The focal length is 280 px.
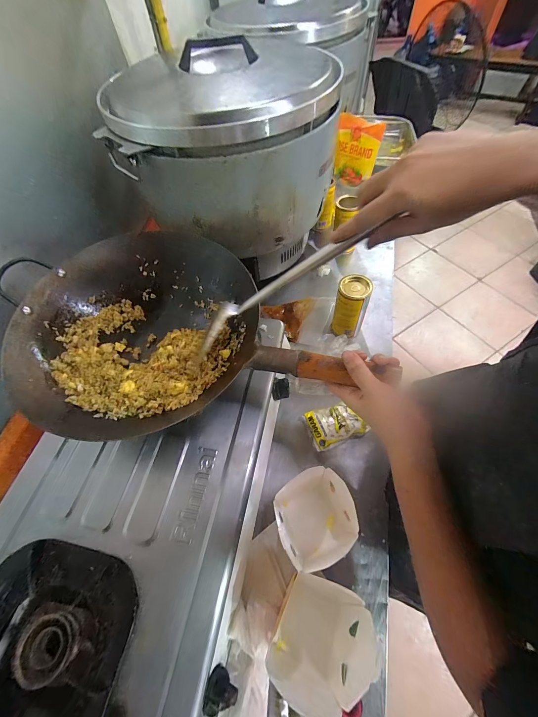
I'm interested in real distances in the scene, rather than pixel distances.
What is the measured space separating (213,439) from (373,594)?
0.35 metres

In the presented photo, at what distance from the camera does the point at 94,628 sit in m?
0.35

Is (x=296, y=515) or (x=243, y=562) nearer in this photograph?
(x=243, y=562)

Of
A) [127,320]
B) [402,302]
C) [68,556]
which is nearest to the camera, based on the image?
[68,556]

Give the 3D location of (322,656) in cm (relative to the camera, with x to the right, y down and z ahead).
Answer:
(7.8, 43.1, 39.9)

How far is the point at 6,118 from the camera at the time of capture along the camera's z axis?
1.803ft

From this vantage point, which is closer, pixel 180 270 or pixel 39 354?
pixel 39 354

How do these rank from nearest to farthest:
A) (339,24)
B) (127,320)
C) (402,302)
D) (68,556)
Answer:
(68,556) → (127,320) → (339,24) → (402,302)

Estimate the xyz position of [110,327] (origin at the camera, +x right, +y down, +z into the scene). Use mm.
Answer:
(-304, -60, 529)

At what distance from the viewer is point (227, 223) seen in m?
0.55

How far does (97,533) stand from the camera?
1.283ft

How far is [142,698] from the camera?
0.31m

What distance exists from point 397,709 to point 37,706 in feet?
4.37

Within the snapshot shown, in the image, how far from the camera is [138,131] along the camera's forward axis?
446 millimetres

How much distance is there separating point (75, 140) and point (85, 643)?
3.038 feet

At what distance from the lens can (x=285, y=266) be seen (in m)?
0.75

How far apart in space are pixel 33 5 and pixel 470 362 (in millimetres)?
1968

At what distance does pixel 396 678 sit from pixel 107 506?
1414 mm

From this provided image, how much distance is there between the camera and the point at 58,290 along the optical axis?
0.49m

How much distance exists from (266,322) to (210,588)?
17.63 inches

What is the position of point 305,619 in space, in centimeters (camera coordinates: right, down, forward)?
(5.8, 40.9, 43.2)

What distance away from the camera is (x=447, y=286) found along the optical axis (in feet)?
5.83
